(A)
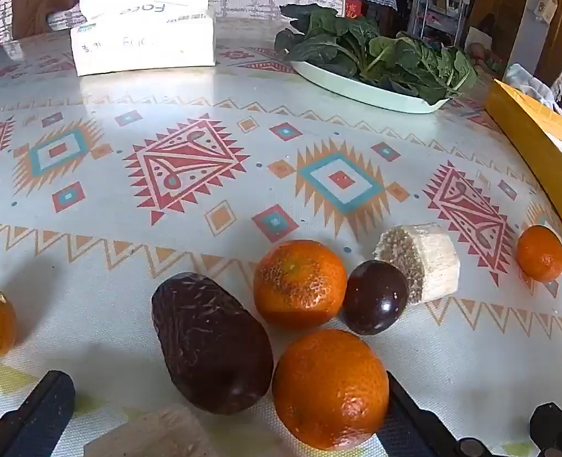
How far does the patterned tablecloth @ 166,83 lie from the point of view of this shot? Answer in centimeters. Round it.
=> 27 centimeters from the camera.
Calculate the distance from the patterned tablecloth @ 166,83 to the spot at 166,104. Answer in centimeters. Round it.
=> Around 5 centimeters, point to point.
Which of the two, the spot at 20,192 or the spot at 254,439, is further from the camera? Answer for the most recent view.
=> The spot at 20,192 is deeper.
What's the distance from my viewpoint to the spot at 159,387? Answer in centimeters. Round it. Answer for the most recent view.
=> Around 10 centimeters.
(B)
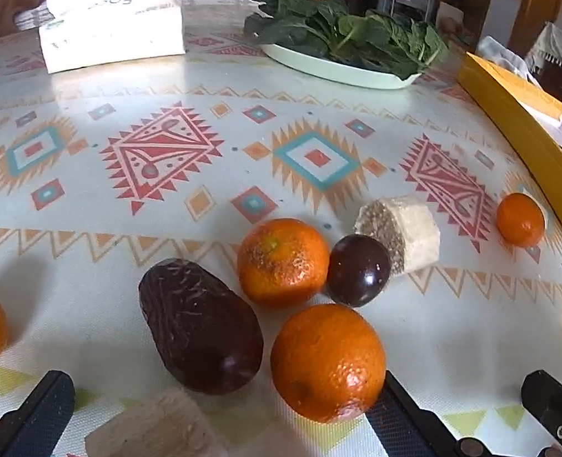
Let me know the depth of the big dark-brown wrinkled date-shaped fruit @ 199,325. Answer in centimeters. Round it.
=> The big dark-brown wrinkled date-shaped fruit @ 199,325 sits about 9 centimeters away.
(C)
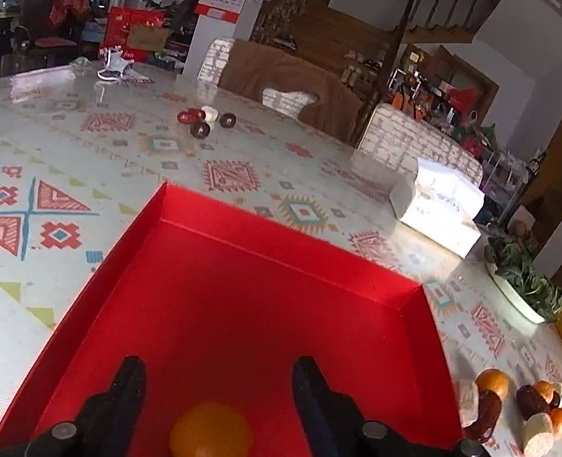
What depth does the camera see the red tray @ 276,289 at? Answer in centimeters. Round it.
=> The camera is 25 centimeters from the red tray @ 276,289.
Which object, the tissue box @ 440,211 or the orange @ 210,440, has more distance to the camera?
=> The tissue box lies farther out.
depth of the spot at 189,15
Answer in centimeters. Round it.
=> That's 234 centimeters.
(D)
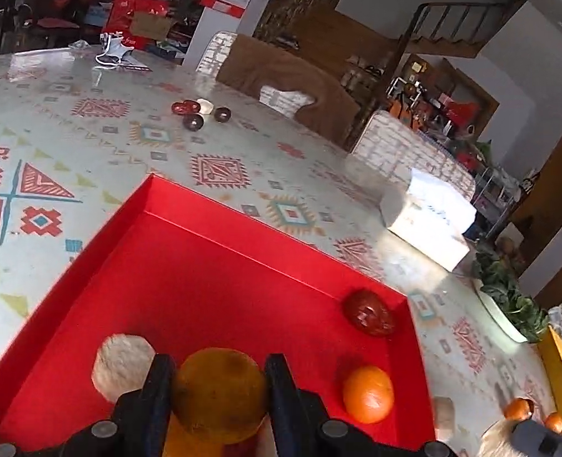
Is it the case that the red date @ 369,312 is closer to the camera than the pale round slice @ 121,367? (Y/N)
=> N.
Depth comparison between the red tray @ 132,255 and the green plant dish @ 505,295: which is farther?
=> Probably the green plant dish.
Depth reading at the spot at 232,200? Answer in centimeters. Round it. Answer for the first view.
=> I'd say 17 centimeters.
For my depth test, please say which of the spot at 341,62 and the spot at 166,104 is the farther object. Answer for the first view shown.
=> The spot at 341,62 is further.
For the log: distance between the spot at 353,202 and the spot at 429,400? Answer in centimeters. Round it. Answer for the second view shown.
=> 10 centimeters or so.
